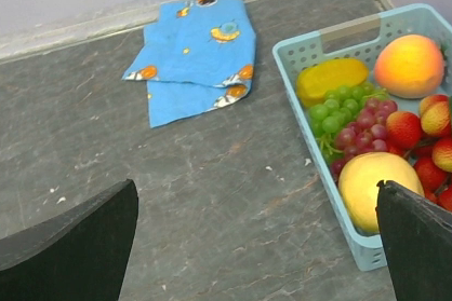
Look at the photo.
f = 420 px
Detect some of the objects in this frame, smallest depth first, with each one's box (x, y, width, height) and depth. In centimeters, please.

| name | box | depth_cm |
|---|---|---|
| yellow round fruit | [338, 152, 86, 81] | 36.9 |
| orange peach | [421, 100, 31, 37] | 40.6 |
| orange peach | [413, 156, 35, 35] | 42.4 |
| orange peach | [386, 111, 36, 39] | 42.8 |
| orange peach | [418, 94, 31, 23] | 43.7 |
| yellow round fruit | [374, 35, 70, 64] | 49.3 |
| yellow mango | [296, 57, 73, 51] | 52.6 |

